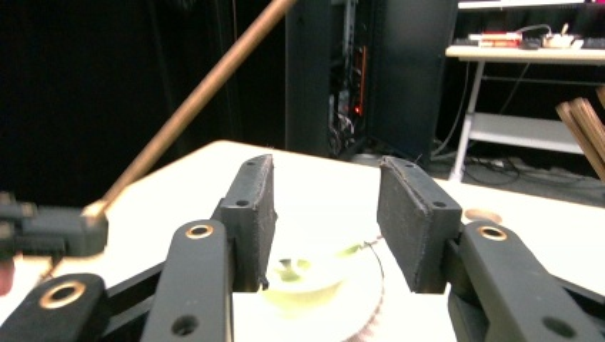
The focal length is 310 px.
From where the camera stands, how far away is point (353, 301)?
0.975 ft

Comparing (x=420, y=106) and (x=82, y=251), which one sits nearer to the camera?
(x=82, y=251)

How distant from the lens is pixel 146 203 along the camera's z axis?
1.624 ft

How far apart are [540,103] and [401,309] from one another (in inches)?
71.43

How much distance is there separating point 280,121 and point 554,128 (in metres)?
1.339

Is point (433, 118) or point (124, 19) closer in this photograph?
point (124, 19)

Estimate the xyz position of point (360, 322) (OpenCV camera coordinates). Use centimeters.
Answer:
(4.9, 12.6, 25.5)

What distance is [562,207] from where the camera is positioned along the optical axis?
43.9 cm

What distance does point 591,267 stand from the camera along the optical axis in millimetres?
337

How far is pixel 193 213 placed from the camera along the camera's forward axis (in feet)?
1.523

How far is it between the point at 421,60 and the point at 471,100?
34.0 centimetres

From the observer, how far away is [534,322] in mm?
47

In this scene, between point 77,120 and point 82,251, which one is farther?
point 77,120

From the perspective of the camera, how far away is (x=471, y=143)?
194.5 cm

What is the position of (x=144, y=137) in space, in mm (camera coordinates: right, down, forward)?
(-597, -129, 1179)

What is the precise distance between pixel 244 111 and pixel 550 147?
1539 mm

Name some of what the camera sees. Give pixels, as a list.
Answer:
- chopstick (200,93)

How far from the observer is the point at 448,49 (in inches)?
51.62
